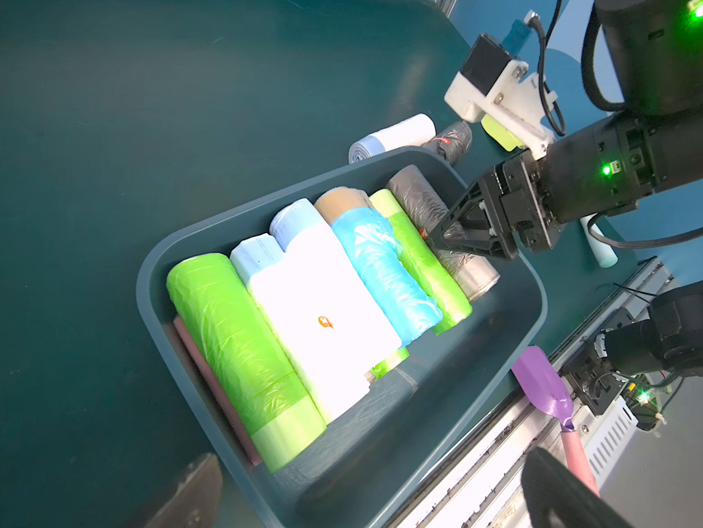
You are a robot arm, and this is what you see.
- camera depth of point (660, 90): 15.6 centimeters
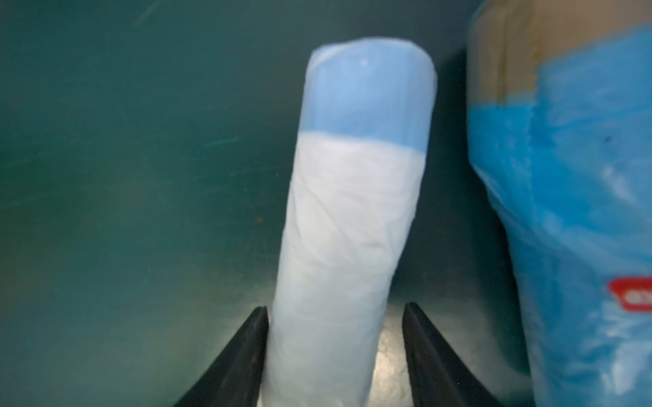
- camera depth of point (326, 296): 7.3 centimeters
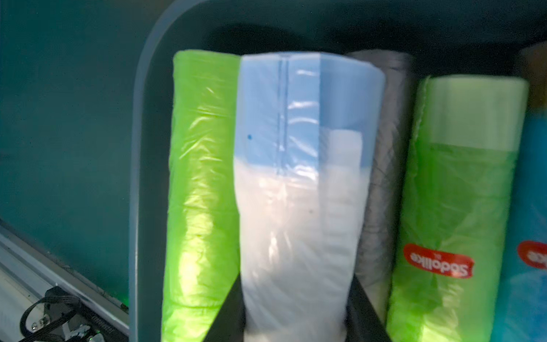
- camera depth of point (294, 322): 7.0 centimeters
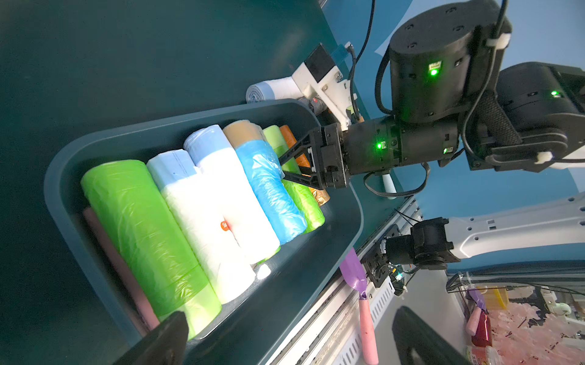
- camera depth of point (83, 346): 18.2 centimeters
